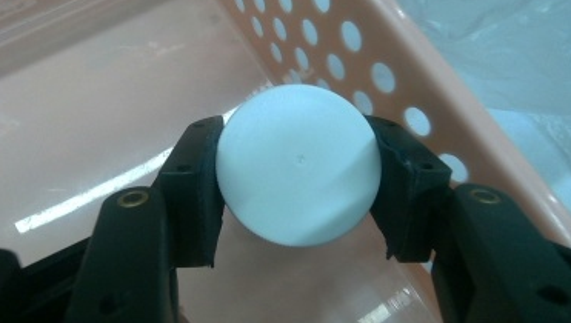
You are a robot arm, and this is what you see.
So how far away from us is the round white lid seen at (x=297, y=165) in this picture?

About 8.6 centimeters.

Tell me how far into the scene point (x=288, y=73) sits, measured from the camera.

About 14.4 centimeters.

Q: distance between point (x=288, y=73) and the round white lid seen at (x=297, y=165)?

About 7.0 centimeters.

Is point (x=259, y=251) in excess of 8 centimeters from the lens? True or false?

True.

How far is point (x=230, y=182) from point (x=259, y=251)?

About 6.4 centimeters.

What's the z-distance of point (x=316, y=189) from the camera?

About 8.7 centimeters.

